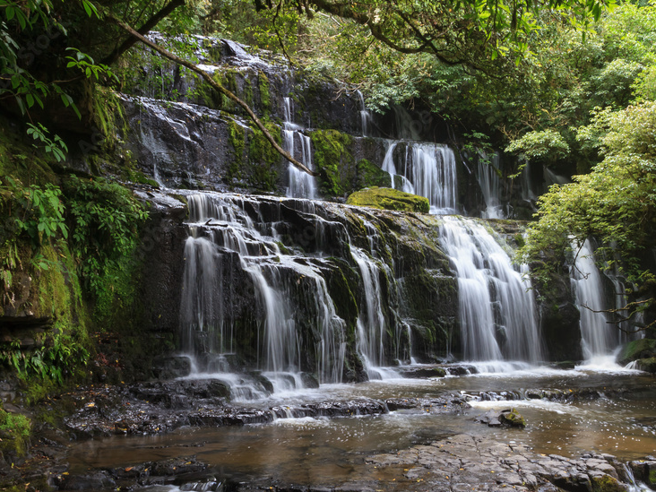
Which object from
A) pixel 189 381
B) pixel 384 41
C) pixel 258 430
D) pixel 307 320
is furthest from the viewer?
pixel 307 320

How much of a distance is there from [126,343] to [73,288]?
1280 mm

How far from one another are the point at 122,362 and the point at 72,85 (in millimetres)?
4314

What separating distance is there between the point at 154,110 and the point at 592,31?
432 inches

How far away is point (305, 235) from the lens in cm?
1162

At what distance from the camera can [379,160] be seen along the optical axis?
1815 cm

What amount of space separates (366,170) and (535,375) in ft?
30.0

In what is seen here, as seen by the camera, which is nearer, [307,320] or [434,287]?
[307,320]

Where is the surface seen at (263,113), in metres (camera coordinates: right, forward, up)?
(-2.06, 17.24, 4.34)

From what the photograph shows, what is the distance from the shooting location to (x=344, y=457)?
211 inches

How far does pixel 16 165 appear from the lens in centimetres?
758

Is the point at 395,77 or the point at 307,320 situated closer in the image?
the point at 307,320

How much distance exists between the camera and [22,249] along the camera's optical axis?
6.84 meters

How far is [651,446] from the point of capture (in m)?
5.51

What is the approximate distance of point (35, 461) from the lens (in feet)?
17.6

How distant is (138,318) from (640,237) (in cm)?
1100

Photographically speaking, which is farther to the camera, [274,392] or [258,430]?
[274,392]

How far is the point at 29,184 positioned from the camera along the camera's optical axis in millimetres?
7604

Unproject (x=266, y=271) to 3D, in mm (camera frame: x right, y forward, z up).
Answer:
(-1188, 10268, -499)

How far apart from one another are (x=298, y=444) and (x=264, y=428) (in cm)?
101

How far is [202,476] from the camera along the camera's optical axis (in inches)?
195

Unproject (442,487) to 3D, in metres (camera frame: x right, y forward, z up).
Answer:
(0.99, 4.34, -2.08)

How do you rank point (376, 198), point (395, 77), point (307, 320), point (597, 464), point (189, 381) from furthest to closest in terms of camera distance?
point (395, 77)
point (376, 198)
point (307, 320)
point (189, 381)
point (597, 464)
